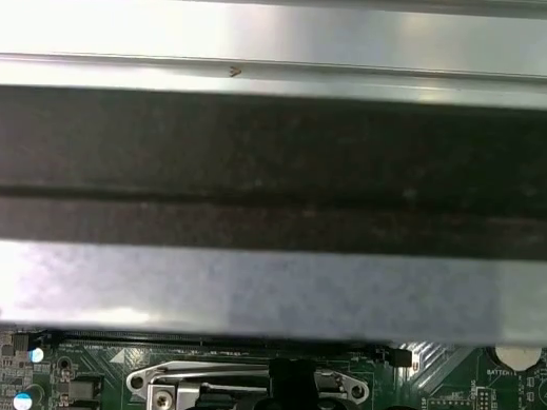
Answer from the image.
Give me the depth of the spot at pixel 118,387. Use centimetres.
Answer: 17.3 centimetres
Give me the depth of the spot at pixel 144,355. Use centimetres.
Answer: 17.5 centimetres
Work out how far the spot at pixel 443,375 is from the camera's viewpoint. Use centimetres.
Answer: 17.8 centimetres
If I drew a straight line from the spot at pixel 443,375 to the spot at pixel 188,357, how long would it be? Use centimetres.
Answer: 11.0 centimetres
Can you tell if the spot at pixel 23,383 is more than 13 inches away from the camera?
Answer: no
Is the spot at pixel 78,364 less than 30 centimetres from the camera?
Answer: yes
